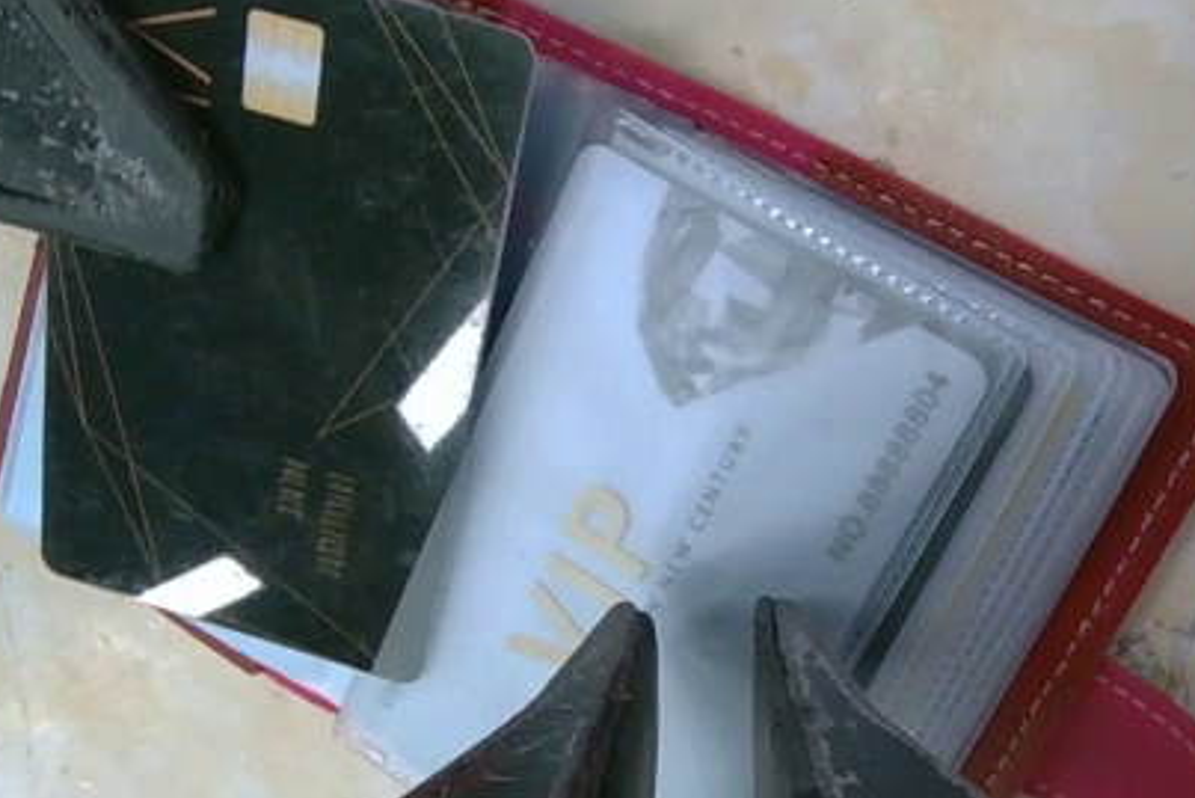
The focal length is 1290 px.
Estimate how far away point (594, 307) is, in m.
0.149
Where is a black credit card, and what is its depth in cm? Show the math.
Pixel: (262, 381)
Edges: (53, 261), (485, 337)
Apparent size = √((485 − 53)² + (337 − 261)²) = 439 px
True size ≈ 5.3 cm
Depth = focal length × true size ÷ apparent size = 1290 × 5.3 ÷ 439 = 15.6 cm
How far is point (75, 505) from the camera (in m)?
0.165
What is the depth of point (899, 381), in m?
0.140
